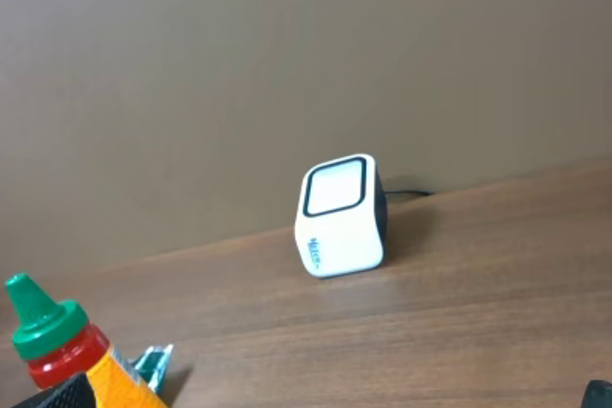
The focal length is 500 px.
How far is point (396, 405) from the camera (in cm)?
34.8
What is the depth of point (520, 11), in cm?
51.4
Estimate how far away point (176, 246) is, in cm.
77.8
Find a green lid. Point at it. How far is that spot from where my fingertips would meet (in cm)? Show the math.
Where the fingertips would meet: at (335, 403), depth ≈ 9.5 cm
Green lid: at (54, 320), depth ≈ 28.5 cm
Ahead = object depth − fingertip depth = 28.5 − 9.5 = 19.0 cm
Right of the fingertips ≈ -16.1 cm
Down from the fingertips ≈ 2.3 cm
Total distance = √(ahead² + right² + down²) = √(19.0² + (-16.1)² + 2.3²) = 25.0 cm
